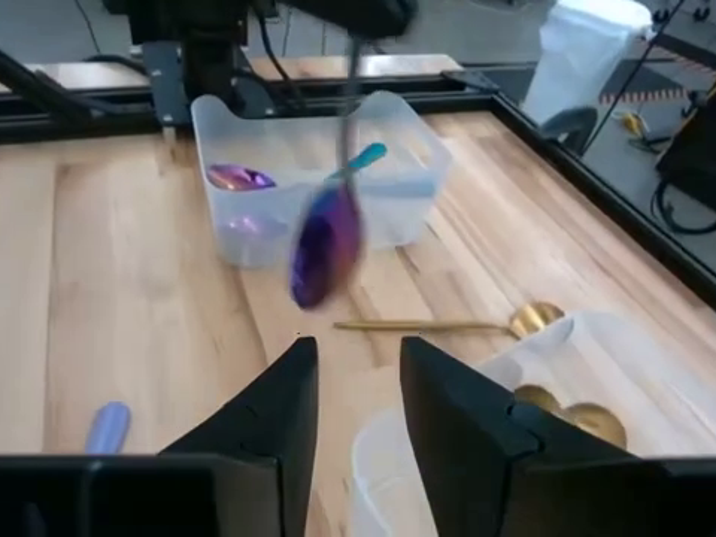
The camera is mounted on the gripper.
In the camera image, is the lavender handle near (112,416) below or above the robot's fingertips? In the camera image, the lavender handle near (112,416) is below the robot's fingertips.
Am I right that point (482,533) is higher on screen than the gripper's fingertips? No.
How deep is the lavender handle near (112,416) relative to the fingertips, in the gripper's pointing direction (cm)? About 14.0 cm.
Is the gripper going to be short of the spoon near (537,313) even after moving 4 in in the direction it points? Yes
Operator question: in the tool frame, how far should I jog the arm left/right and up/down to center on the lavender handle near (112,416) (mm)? You'd move 134 mm left and 125 mm down.
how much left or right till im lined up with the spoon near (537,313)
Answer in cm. About 15.5 cm right.
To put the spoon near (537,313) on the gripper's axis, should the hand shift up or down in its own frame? Go down.
